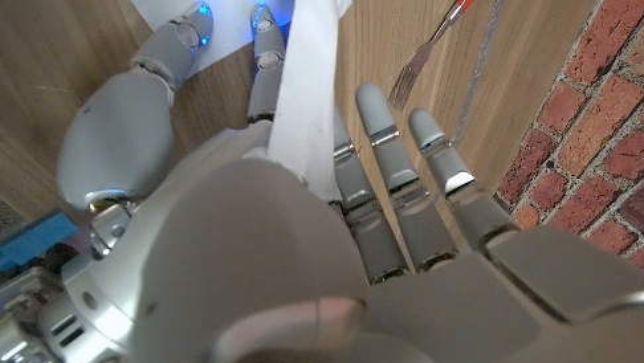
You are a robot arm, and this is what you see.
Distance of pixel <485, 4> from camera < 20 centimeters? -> Nope
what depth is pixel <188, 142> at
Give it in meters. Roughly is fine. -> 0.25 meters
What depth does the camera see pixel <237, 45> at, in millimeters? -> 221 millimeters
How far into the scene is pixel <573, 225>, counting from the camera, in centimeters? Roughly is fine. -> 57 centimeters
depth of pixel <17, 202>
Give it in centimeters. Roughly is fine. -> 21 centimeters
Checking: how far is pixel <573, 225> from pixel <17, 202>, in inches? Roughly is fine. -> 32 inches
